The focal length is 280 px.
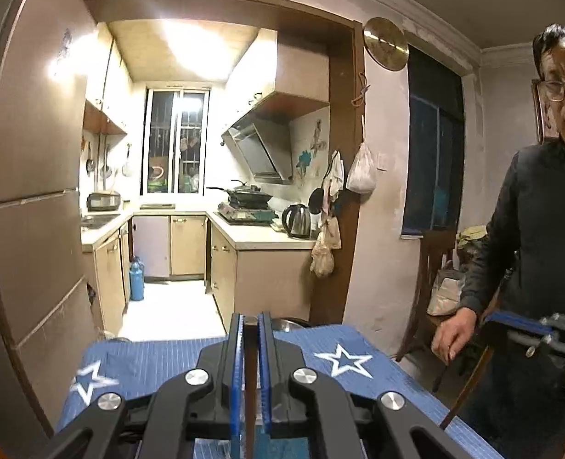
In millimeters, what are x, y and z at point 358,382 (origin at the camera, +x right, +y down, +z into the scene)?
(181, 340, 558)

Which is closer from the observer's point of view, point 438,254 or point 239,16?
point 239,16

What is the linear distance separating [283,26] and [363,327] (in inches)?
73.78

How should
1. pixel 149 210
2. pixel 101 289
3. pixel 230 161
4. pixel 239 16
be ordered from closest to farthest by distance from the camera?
1. pixel 239 16
2. pixel 101 289
3. pixel 149 210
4. pixel 230 161

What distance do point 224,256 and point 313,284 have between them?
633 millimetres

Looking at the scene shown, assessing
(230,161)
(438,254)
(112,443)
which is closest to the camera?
(112,443)

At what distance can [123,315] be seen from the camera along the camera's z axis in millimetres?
2037

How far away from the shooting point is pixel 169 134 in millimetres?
3126

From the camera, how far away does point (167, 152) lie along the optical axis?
3168 millimetres

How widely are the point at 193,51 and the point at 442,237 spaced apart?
2.582 meters

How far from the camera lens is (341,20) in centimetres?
122.5

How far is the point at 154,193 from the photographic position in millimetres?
3181

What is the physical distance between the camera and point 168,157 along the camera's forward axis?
3.182 metres

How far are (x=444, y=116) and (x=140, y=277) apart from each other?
9.686 ft

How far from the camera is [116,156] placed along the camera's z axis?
279.3 centimetres

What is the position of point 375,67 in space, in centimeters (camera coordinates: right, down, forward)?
(54.9, -92.4, 135.4)

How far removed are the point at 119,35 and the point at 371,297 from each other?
104.96 inches

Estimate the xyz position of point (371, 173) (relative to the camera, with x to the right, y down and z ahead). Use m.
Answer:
(0.466, -0.294, 1.396)

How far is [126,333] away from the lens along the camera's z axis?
69.24 inches

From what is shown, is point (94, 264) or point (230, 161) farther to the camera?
point (230, 161)

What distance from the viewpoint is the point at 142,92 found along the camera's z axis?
279.5 centimetres

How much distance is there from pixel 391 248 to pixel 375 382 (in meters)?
1.160

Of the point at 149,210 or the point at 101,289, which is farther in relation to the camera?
the point at 149,210
